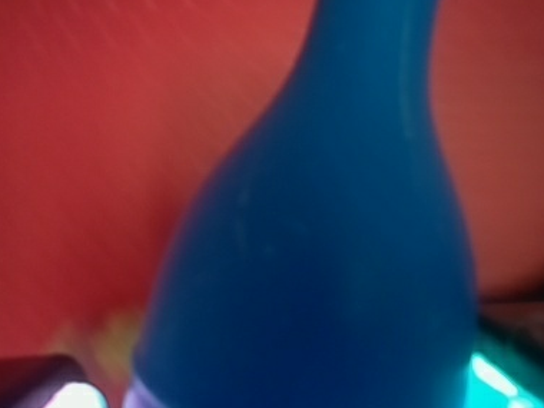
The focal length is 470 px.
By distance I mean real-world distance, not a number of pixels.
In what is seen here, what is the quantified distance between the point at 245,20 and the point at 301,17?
1.5cm

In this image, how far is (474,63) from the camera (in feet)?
0.427

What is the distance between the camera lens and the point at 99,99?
13.2 cm

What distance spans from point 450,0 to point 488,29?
0.044 feet

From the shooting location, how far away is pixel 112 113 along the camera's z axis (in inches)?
5.24

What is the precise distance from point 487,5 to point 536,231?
6.6 centimetres

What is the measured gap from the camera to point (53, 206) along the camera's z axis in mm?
138

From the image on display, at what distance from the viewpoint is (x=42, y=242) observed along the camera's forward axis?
14.0 centimetres

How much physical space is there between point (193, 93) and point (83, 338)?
0.272ft

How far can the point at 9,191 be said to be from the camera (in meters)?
0.137

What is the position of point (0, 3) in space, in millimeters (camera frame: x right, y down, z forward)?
(-76, -56, 128)

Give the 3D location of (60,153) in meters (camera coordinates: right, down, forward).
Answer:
(-0.061, -0.015, 0.135)

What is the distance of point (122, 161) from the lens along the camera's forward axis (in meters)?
0.135

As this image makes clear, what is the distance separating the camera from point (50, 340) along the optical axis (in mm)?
145

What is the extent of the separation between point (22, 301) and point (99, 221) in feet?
0.122

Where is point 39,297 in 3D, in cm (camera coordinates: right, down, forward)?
(-7.2, 2.9, 14.3)

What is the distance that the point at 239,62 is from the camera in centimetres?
13.0
